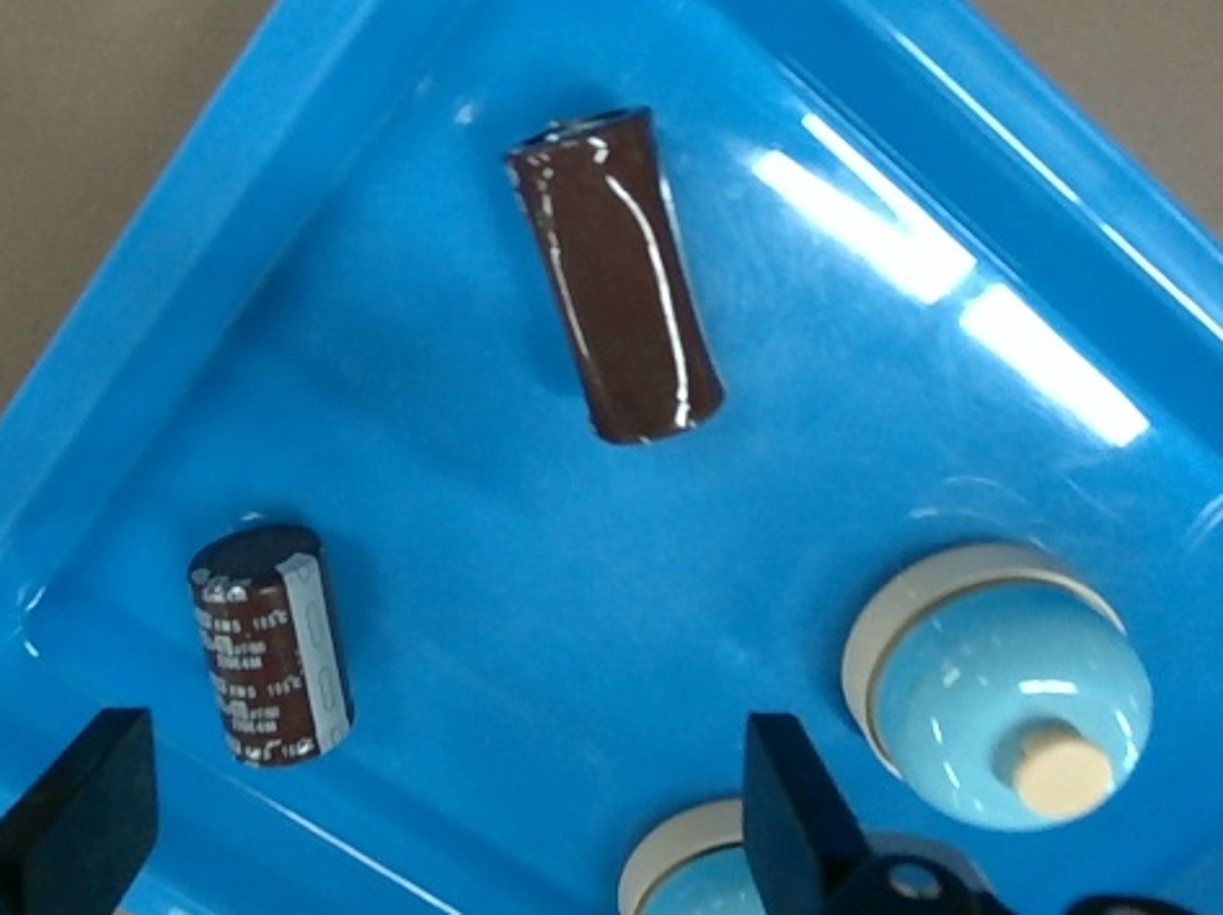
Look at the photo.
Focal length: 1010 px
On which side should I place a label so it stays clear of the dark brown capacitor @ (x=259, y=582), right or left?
right
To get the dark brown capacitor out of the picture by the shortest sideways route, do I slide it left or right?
left
